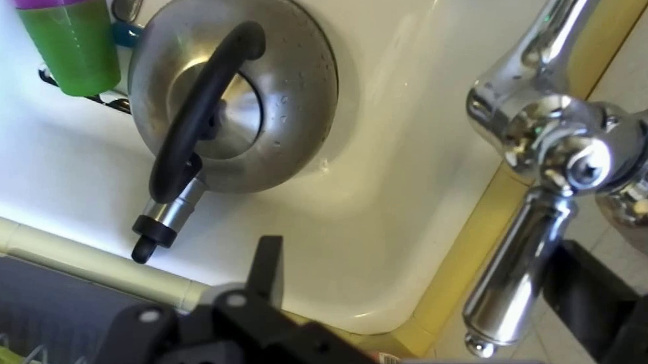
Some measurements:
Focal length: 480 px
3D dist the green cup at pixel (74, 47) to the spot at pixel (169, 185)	22.6 cm.
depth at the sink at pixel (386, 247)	46.5 cm.
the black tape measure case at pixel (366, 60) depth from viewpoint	Not found.
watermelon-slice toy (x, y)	Not in the image.
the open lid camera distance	Open lid not found.
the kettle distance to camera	39.9 cm.
